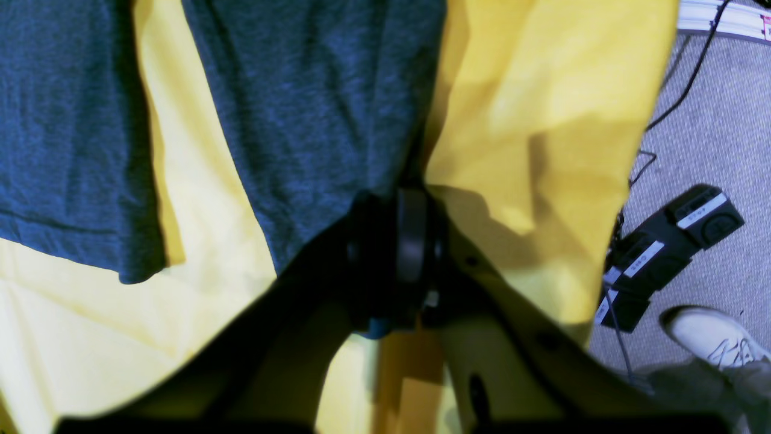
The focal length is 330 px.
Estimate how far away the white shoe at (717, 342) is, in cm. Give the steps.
True size ≈ 11.2 cm
Edges: (707, 361), (731, 316)
Size in the image = √((731 - 707)² + (361 - 316)²) = 51 px
Depth = focal length × true size / size in the image = 330 × 11.2 / 51 = 72.5 cm
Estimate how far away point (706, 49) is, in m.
0.614
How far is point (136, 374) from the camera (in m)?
0.211
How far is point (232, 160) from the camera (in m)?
0.134
